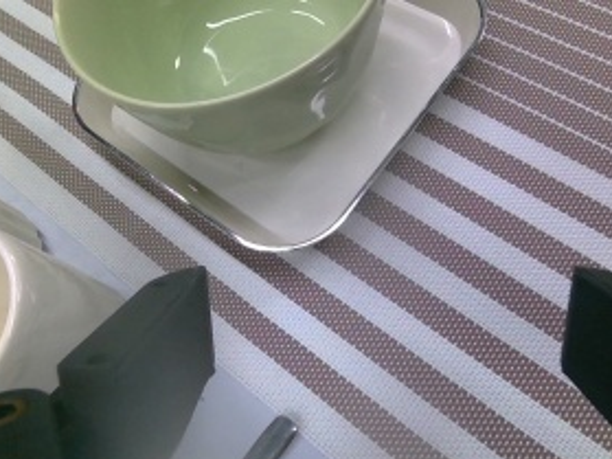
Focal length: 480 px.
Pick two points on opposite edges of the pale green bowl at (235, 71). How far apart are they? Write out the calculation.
Real size ≈ 9.5 cm
Edges: (77, 76), (358, 76)
Size in the image = 358 - 77 = 281 px
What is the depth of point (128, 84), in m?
0.184
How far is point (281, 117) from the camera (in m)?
0.164
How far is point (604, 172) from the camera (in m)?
0.189
